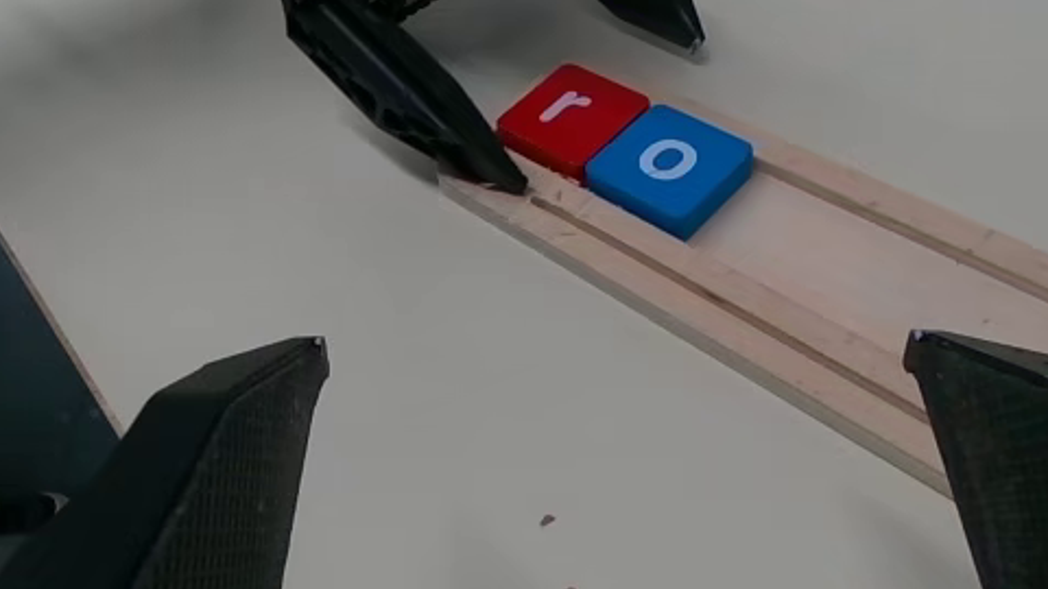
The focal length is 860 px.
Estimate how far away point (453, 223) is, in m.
0.228
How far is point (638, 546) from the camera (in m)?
0.166
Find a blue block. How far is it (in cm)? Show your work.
Location: (671, 169)
Edges: (614, 140), (730, 198)
Apparent span = √((730 − 614)² + (198 − 140)²) = 130 px
True span ≈ 3.4 cm
Depth = focal length × true span ÷ apparent span = 860 × 3.4 ÷ 130 = 22.5 cm
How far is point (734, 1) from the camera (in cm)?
26.6
